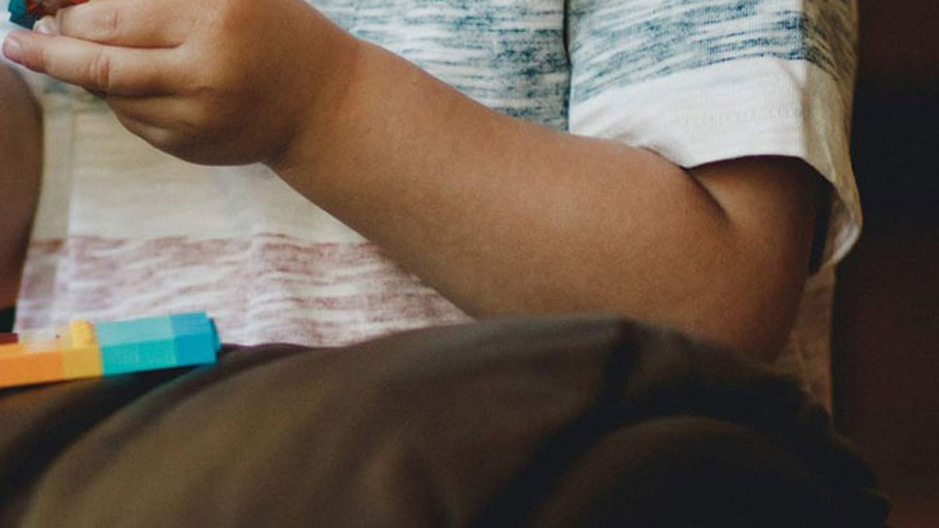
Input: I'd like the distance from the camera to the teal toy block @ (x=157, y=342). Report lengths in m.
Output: 0.532 meters
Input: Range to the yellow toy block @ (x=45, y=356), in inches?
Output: 21.2 inches
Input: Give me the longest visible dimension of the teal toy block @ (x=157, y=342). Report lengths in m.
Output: 0.028 meters
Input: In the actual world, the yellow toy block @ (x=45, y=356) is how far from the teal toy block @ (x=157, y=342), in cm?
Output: 2.8 centimeters
